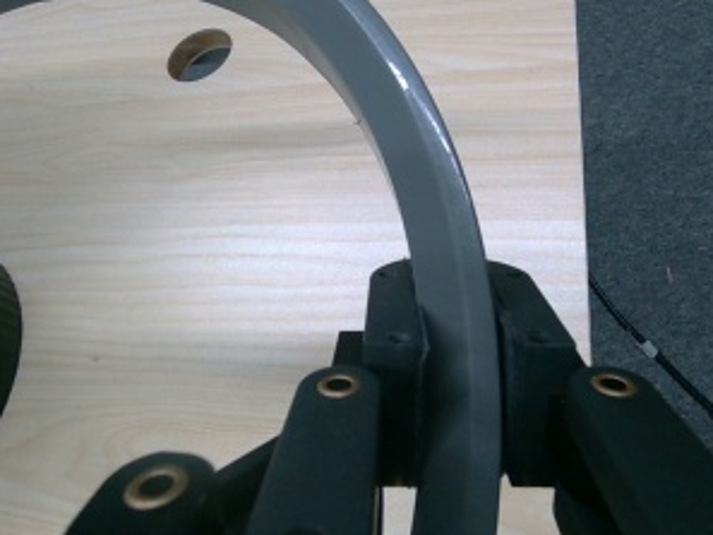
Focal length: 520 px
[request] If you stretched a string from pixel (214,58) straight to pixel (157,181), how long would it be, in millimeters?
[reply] About 107 millimeters
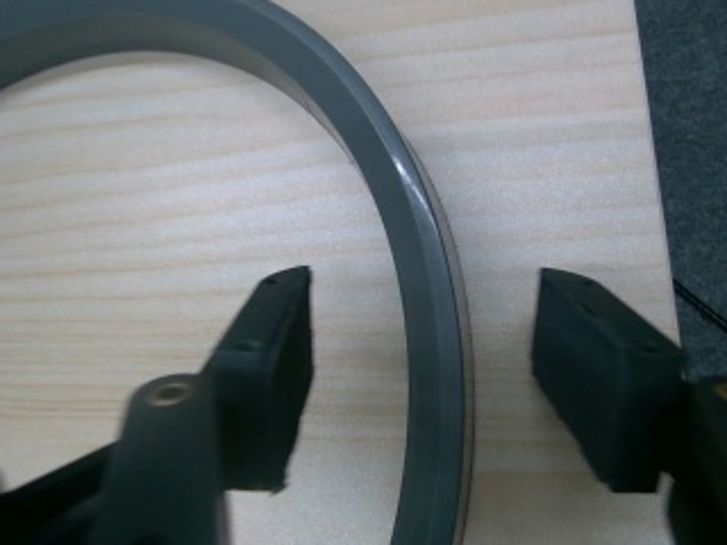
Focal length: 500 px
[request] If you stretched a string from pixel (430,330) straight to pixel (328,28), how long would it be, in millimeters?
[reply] About 109 millimeters
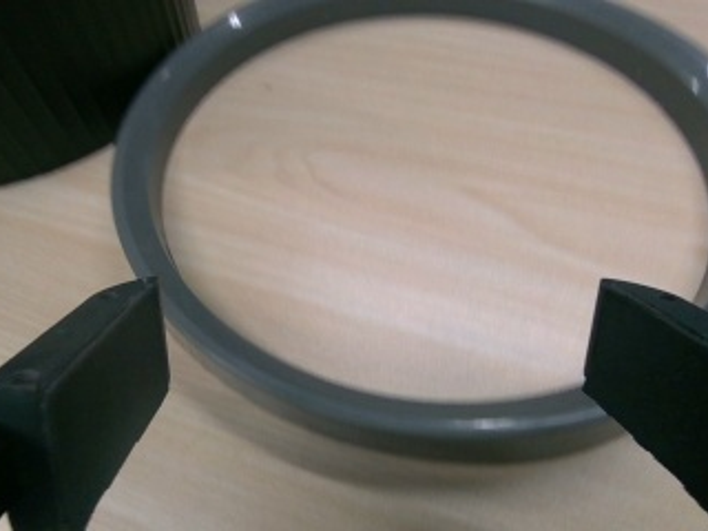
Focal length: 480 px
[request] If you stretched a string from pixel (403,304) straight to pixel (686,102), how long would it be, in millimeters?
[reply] About 157 millimeters
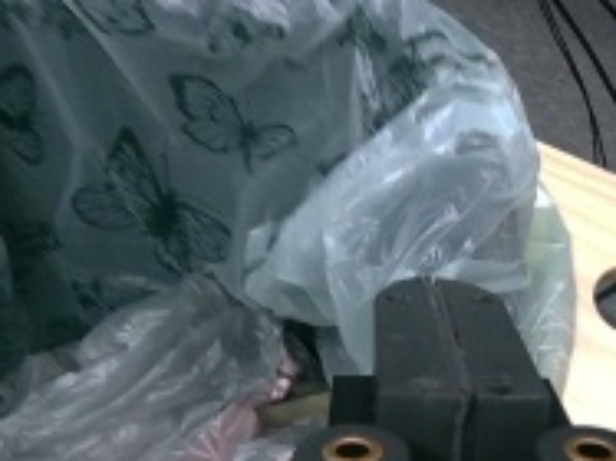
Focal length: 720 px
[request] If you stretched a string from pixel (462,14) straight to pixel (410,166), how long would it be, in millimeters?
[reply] About 1468 millimeters
